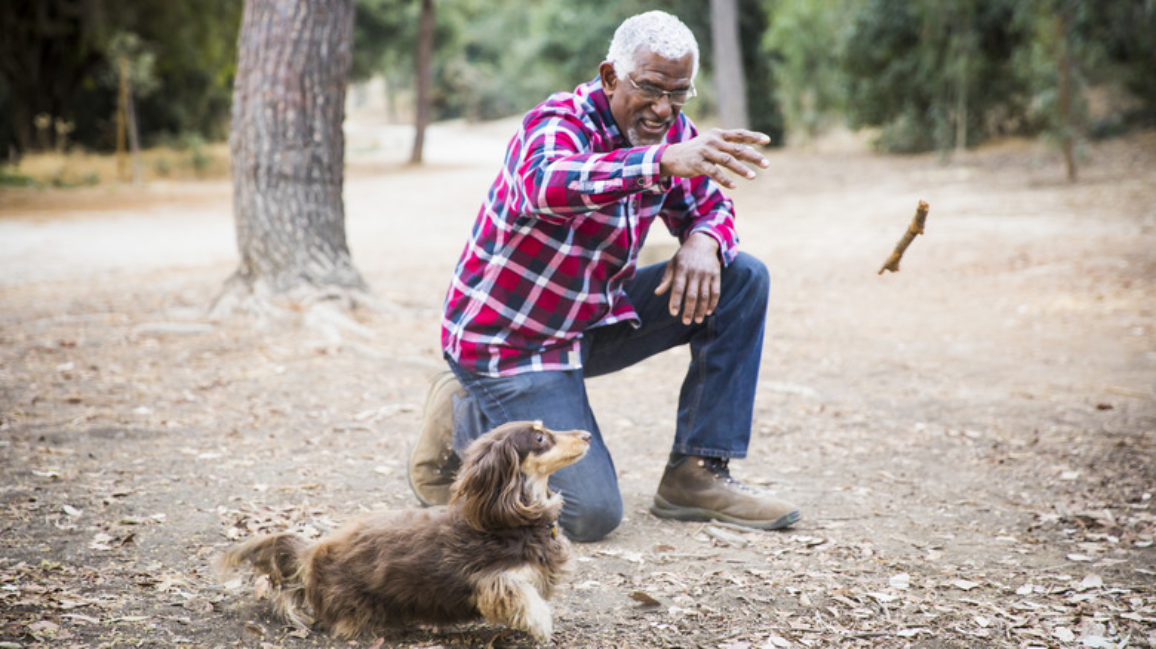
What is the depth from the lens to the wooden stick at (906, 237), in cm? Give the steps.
Opposite edges: (925, 200), (882, 274)
Actual span across the view ~ 32.6 cm
Apparent span = sqrt((925 - 882)**2 + (274 - 200)**2) = 86 px
Focal length ~ 930 px
Distance from the camera = focal length * actual span / apparent span = 930 * 32.6 / 86 = 352.5 cm
